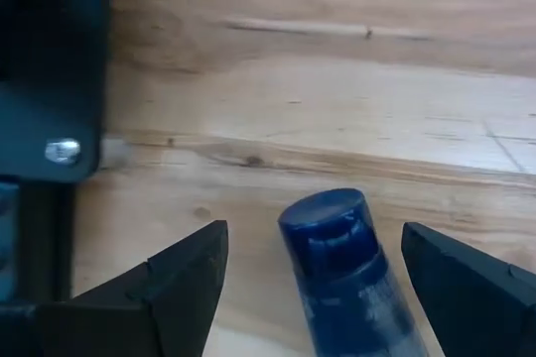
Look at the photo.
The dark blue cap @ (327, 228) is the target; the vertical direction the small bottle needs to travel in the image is up.
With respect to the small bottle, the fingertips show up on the left side of the frame.
